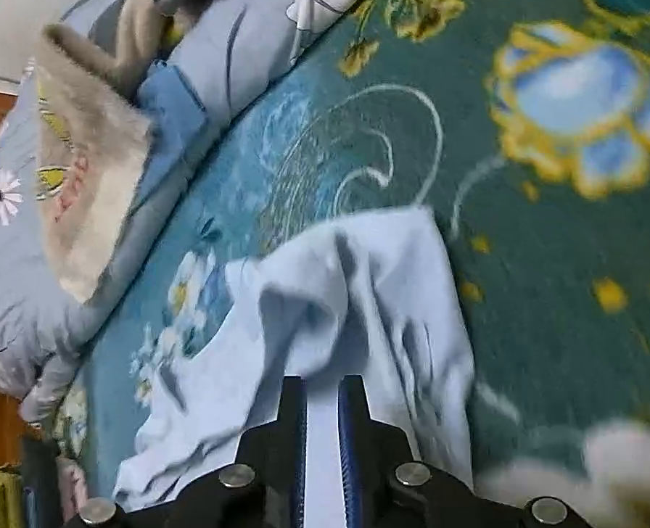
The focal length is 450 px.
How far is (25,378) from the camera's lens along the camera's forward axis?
0.752 m

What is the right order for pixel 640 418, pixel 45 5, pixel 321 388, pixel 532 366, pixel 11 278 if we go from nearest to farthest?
pixel 640 418, pixel 532 366, pixel 321 388, pixel 11 278, pixel 45 5

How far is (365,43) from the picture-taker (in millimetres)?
238

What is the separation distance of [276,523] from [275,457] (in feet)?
0.065

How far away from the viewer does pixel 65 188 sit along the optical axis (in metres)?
0.448

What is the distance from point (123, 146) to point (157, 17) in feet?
0.422

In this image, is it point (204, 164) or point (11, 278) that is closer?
point (204, 164)

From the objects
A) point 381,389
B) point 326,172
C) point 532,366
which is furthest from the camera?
point 326,172

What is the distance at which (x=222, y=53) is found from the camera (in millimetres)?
302

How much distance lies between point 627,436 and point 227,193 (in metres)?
0.307

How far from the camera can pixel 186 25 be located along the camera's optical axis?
1.148 ft

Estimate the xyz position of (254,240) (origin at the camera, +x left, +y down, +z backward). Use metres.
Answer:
(0.047, -0.016, -0.294)

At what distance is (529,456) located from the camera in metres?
0.130

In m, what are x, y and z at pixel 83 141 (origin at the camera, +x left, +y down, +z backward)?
(0.245, -0.126, -0.393)

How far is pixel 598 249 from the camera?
0.413ft

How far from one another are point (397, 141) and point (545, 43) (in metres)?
0.086

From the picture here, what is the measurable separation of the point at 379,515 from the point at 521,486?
8.7cm

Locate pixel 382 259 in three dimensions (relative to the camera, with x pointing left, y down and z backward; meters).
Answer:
(-0.023, -0.002, -0.176)

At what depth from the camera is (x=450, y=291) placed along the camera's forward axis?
16.2 cm

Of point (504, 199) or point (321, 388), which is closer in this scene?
point (504, 199)

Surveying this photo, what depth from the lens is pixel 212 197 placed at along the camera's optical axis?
0.359 m

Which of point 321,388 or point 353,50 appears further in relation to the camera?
point 353,50
